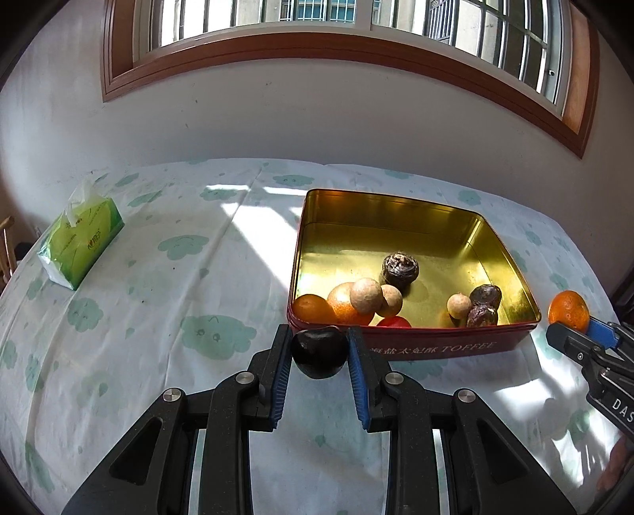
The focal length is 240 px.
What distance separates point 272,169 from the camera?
1.348 feet

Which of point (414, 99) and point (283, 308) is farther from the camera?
point (414, 99)

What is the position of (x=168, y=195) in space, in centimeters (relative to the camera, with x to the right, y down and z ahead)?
(-25.7, -12.5, 34.6)

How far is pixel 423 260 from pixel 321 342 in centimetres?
20.9

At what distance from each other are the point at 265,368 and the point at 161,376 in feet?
0.456

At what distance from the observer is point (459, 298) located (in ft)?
0.676

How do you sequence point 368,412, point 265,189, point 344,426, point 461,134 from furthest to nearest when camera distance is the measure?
point 461,134 → point 265,189 → point 344,426 → point 368,412

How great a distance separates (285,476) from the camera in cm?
11.6

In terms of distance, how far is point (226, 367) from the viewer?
0.169 m

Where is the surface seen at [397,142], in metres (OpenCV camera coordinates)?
(0.189, -0.300, 0.507)

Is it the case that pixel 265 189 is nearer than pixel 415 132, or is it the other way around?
pixel 265 189

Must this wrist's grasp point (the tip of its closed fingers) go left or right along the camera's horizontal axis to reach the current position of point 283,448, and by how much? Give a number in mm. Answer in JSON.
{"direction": "left", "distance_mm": 23}

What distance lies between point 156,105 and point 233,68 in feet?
0.831

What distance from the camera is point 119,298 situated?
0.199 m

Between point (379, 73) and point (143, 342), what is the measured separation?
2.028 ft

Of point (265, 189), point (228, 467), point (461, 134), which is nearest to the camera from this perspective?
point (228, 467)

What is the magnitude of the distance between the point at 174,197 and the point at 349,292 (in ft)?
1.104

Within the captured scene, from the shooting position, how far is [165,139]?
51.9cm

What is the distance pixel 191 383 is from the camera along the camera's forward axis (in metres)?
0.155

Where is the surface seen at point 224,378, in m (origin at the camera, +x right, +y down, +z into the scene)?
(-0.072, 0.084, 0.163)

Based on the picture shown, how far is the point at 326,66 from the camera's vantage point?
15.76 inches

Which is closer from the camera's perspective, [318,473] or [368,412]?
[368,412]

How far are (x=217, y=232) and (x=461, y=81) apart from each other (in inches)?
23.67

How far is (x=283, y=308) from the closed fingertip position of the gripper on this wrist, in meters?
0.089

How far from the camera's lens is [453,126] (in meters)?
0.454

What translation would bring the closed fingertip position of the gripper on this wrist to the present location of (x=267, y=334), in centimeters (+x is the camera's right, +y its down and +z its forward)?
(-4.2, 2.1, 6.3)

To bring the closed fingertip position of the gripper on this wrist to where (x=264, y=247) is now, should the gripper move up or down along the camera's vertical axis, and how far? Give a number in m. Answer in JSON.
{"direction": "up", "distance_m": 0.058}
